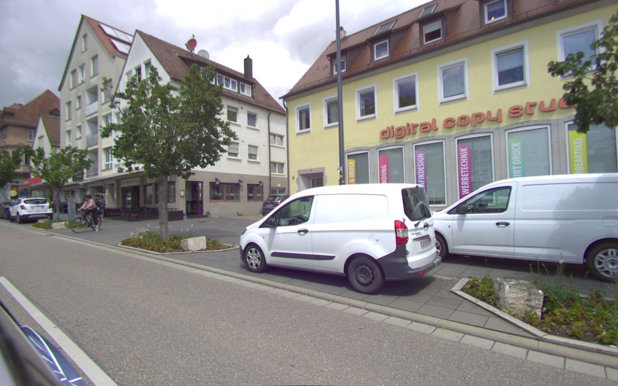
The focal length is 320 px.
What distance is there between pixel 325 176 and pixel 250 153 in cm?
1004

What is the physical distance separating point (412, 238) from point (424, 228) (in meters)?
0.26

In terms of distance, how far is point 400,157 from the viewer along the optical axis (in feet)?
49.1

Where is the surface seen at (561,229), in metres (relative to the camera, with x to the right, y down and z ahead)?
(4.51, 0.64, 5.63)

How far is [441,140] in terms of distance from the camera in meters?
13.7

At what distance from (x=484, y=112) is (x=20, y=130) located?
52057 millimetres

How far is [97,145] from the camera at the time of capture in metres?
27.8

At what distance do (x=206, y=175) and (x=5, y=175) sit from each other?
68.2 ft

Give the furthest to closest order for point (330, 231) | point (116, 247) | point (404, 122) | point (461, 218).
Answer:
1. point (404, 122)
2. point (116, 247)
3. point (461, 218)
4. point (330, 231)

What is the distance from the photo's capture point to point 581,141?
1085 centimetres

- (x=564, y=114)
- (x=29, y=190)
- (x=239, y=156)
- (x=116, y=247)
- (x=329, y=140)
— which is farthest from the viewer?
(x=29, y=190)

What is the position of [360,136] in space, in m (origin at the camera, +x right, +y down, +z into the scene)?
(2.84, -2.70, 16.15)

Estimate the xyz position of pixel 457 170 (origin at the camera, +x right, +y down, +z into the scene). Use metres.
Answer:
(6.35, -0.88, 13.27)

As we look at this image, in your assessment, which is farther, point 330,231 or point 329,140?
point 329,140

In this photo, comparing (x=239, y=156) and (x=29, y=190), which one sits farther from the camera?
(x=29, y=190)

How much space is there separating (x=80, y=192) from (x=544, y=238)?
35.4 meters

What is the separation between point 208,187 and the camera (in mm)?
22250

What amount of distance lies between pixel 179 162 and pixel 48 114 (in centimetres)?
4728

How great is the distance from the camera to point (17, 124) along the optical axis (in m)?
40.3

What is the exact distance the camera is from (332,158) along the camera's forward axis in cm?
1719

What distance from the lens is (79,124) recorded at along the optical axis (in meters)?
30.3

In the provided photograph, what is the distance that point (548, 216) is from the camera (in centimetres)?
576

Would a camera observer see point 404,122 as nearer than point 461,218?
No
